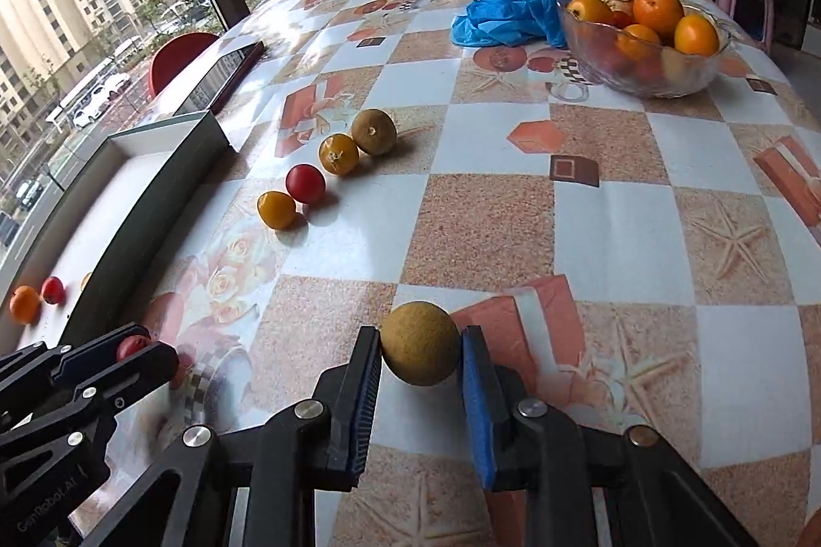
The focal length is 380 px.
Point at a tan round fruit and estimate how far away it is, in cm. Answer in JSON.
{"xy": [420, 343], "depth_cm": 10.7}
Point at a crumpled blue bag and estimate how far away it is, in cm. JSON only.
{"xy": [506, 10], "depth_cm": 25.5}
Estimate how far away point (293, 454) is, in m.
0.06
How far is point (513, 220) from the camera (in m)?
0.17
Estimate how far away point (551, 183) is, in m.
0.17
